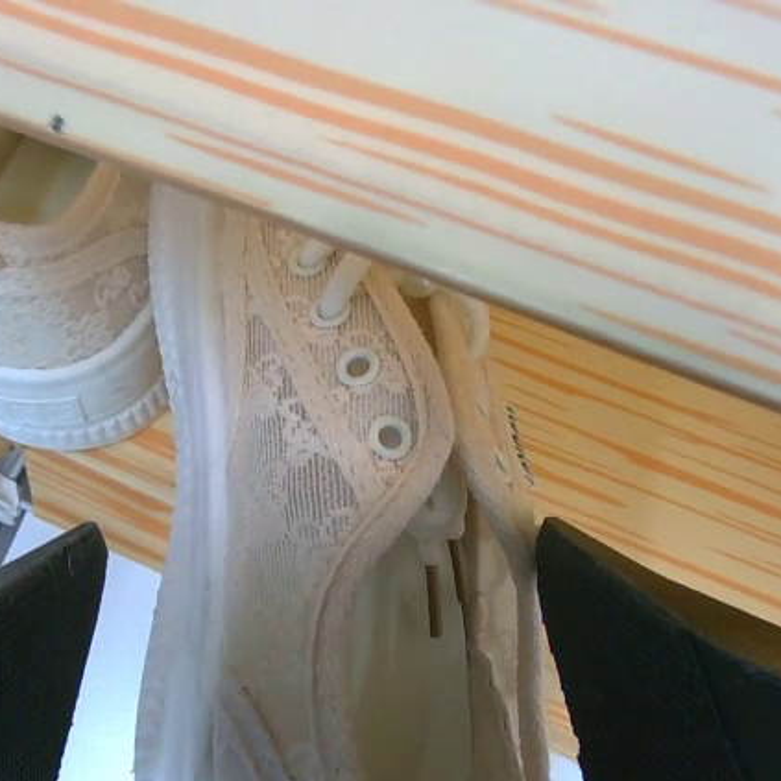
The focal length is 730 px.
Looking down from my wrist, is the shoe seen at (30, 231) off to my left?
a) Yes b) No
a)
How far must the end effector move forward until its tips are level with the shoe seen at (30, 231)?
a) 3 inches b) 2 inches
a)
